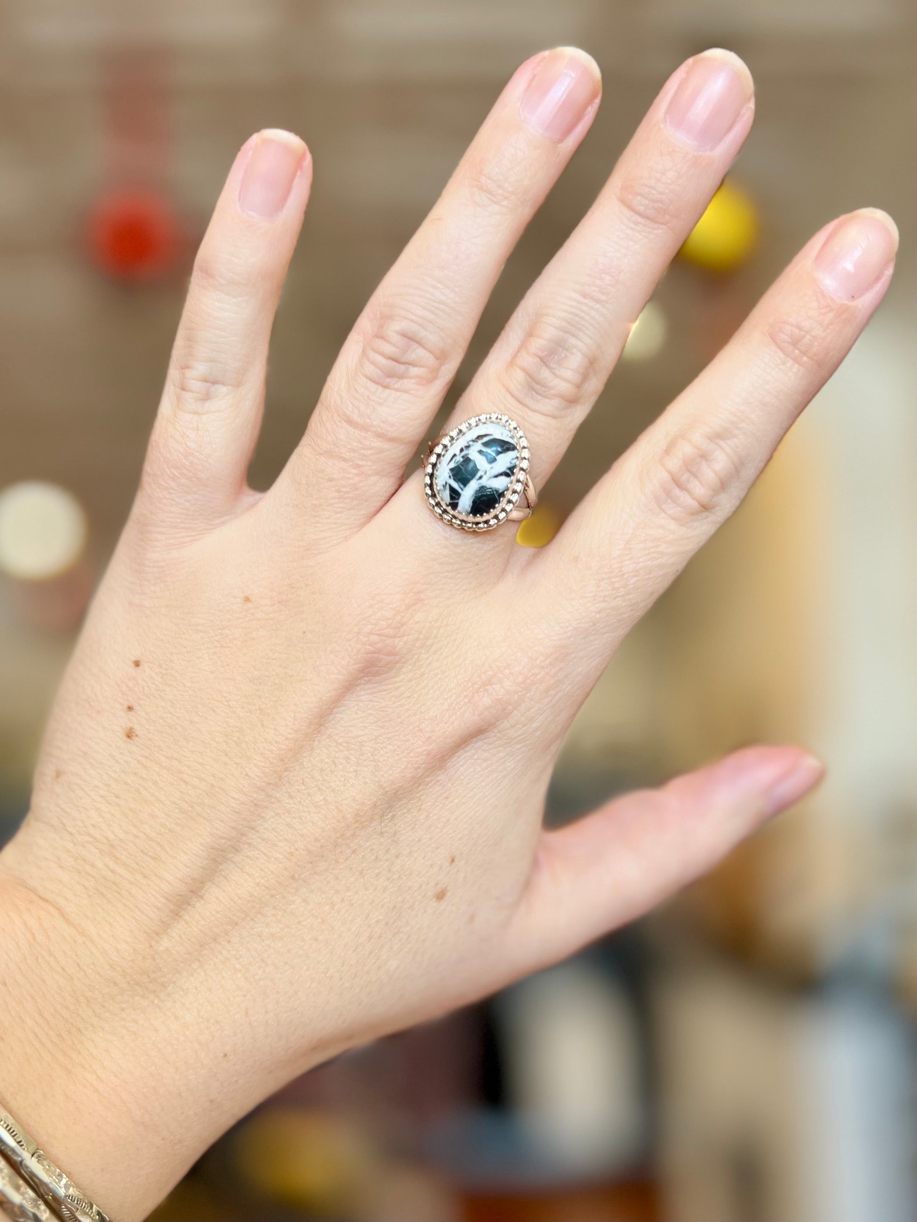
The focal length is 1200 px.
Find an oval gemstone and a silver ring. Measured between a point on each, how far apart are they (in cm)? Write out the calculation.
Oval gemstone: pixel (477, 469), depth ≈ 19.2 cm
Silver ring: pixel (480, 474), depth ≈ 19.2 cm
Gap in the image plane ≈ 0.1 cm
Depth gap = 19.2 - 19.2 = 0.0 cm
Distance = √(gap in the image plane² + depth gap²) = √(0.1² + 0.0²) = 0.1 cm
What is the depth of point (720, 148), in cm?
19.1
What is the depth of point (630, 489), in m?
0.200
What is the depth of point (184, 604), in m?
0.200
